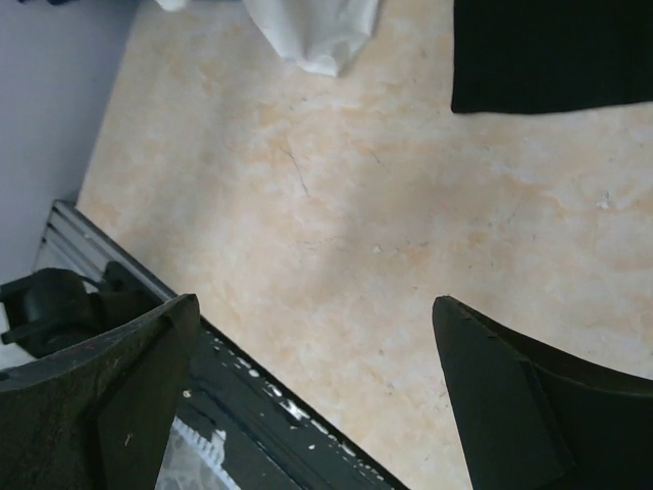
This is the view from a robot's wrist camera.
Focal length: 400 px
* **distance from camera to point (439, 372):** 12.8 in
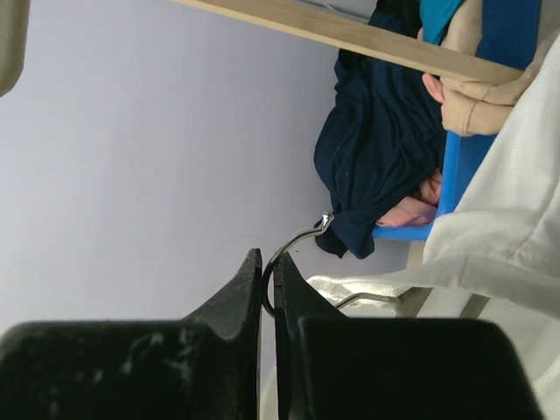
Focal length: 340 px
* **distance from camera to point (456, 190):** 15.1 in
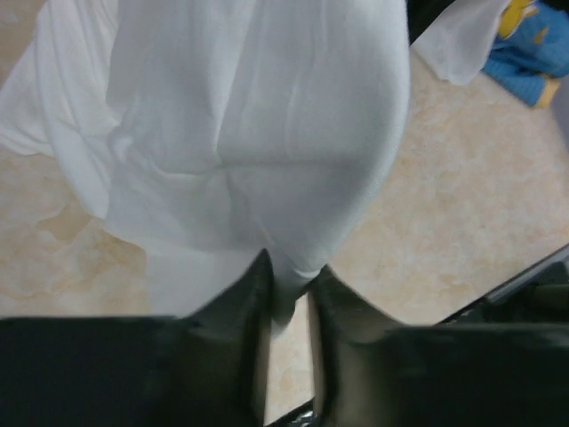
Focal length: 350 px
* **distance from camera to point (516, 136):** 22.6 in
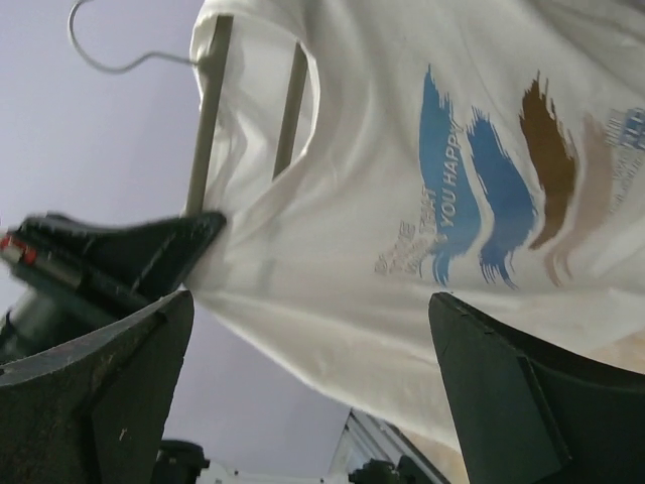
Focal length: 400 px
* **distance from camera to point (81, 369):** 3.1 in
